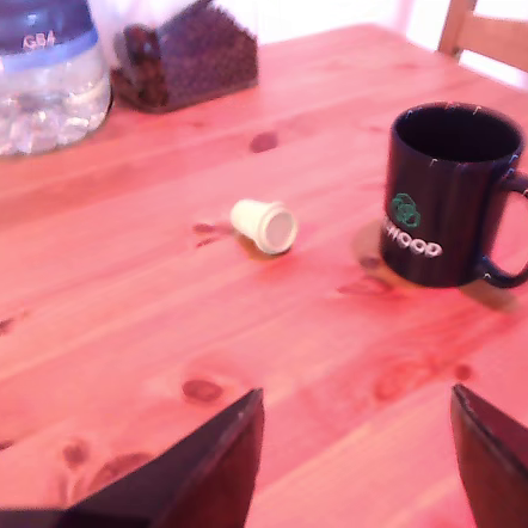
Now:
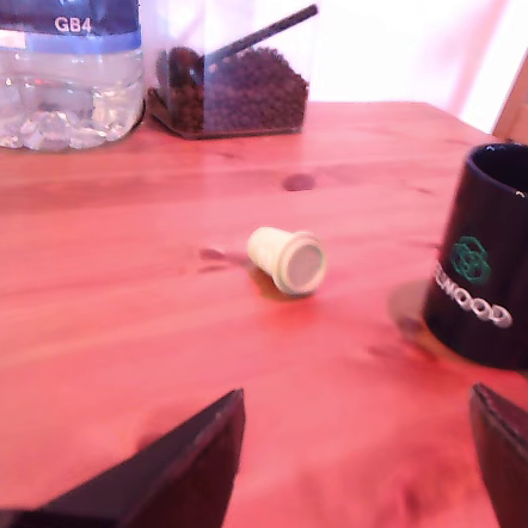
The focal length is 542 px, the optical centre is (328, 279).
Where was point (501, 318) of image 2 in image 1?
[435, 251]
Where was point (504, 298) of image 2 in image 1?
[436, 236]
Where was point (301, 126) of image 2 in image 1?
[257, 77]
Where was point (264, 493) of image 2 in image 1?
[277, 407]
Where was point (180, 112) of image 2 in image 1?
[146, 90]
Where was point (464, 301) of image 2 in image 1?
[407, 242]
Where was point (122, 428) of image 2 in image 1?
[169, 379]
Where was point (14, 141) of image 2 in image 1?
[9, 147]
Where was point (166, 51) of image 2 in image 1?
[120, 33]
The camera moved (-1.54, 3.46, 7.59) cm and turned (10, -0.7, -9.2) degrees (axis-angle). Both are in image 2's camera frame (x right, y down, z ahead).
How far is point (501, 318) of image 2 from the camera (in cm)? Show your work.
Same point in image 1: (435, 251)
Lens distortion: small
Without the rotation = (435, 251) rotated by (-10, 0.7, 9.2) degrees = (438, 364)
Disparity in x = 438 - 501 = -63 px
Pixels from centre = 438 - 328 = 110 px
Depth = (focal length * move right - pixels from centre * move ahead) / disparity = (542 * (-1.54) - 110 * 7.59) / (-63) = (-834.68 - 834.9) / (-63) = -1669.58 / (-63) = 26.5 cm
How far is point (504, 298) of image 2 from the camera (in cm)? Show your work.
Same point in image 1: (436, 236)
Lens distortion: small
Without the rotation = (436, 236) rotated by (-10, 0.7, 9.2) degrees = (441, 349)
Disparity in x = 441 - 504 = -63 px
Pixels from centre = 441 - 328 = 113 px
Depth = (focal length * move right - pixels from centre * move ahead) / disparity = (542 * (-1.54) - 113 * 7.59) / (-63) = (-834.68 - 857.67) / (-63) = -1692.35 / (-63) = 26.9 cm
